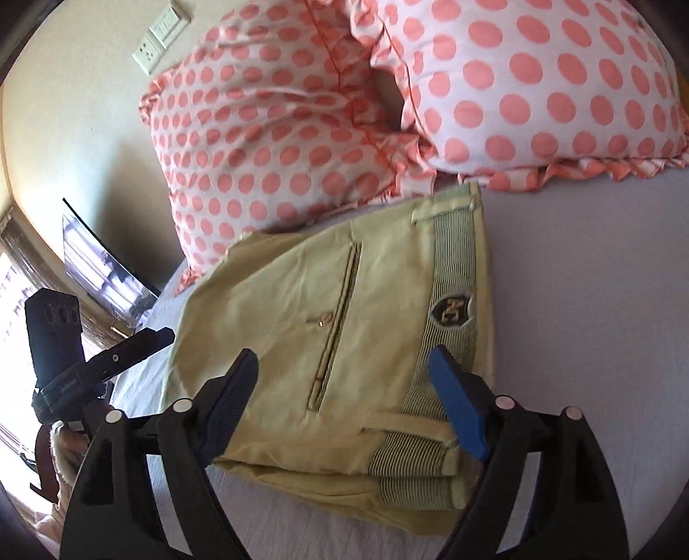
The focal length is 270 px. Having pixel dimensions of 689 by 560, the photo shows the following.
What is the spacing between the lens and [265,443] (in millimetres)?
129

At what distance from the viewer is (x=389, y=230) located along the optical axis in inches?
7.79

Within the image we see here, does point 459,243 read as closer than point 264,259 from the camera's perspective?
Yes

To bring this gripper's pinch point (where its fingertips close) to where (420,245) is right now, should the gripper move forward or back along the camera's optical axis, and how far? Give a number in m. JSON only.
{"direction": "forward", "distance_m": 0.044}

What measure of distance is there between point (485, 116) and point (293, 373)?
25.2 cm

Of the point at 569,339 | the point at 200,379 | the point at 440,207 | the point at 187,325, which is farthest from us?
the point at 187,325

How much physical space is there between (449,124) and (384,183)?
10.6 cm

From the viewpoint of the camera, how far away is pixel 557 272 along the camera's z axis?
13.2 cm

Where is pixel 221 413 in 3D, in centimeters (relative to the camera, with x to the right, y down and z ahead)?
(-4.0, 4.3, 7.2)

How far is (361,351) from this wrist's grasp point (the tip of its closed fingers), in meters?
0.025

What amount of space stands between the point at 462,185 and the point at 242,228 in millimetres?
287

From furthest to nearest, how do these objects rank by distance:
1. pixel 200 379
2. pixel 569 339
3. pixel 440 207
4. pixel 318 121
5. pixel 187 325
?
1. pixel 318 121
2. pixel 187 325
3. pixel 200 379
4. pixel 440 207
5. pixel 569 339

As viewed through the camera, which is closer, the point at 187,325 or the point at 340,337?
the point at 340,337

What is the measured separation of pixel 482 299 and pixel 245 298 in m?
0.208

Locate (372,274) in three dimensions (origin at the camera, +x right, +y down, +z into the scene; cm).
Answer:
(2.0, -0.4, 18.5)

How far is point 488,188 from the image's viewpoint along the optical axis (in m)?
0.211

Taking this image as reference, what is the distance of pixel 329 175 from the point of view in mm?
289

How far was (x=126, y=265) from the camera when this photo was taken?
27.68 inches

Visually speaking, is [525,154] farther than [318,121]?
No

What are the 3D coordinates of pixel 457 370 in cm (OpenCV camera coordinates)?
(4.2, 3.4, 8.9)

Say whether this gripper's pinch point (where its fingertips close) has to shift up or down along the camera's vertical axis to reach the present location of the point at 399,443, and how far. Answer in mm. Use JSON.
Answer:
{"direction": "down", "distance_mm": 34}

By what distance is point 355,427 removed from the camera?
0.121 m

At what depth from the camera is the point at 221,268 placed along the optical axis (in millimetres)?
283

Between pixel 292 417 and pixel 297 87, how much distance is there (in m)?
0.362

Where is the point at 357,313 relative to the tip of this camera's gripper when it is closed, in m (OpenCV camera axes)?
(0.008, -0.014, 0.043)

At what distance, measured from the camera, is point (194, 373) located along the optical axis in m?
0.222

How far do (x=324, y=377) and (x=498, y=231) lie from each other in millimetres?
165
